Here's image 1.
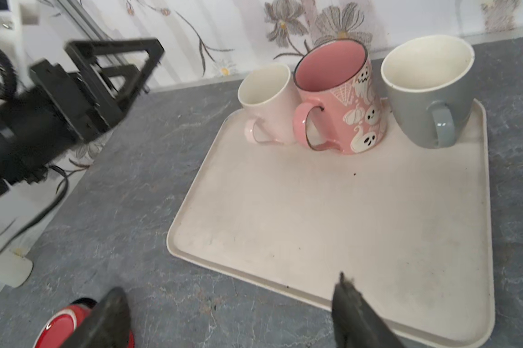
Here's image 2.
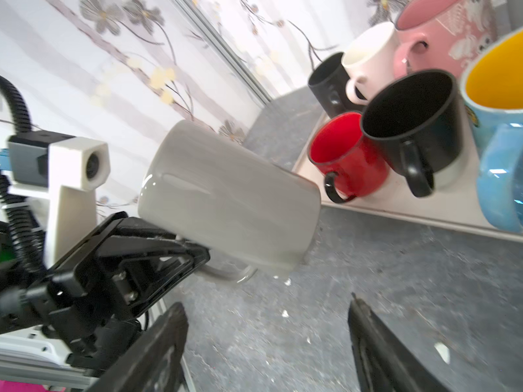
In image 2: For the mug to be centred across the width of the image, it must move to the left.
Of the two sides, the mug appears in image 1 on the right.
